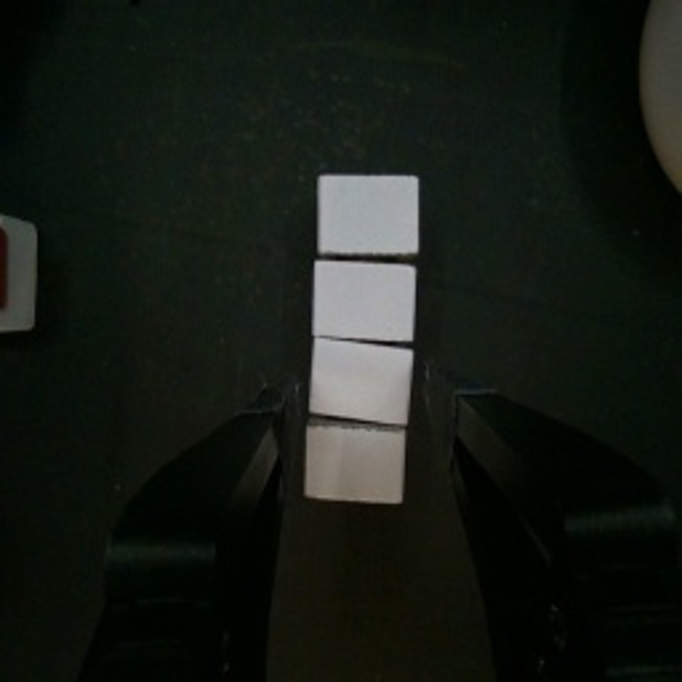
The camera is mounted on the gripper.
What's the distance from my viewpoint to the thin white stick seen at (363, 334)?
roughly 15.4 cm
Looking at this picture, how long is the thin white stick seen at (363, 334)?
roughly 3.7 cm
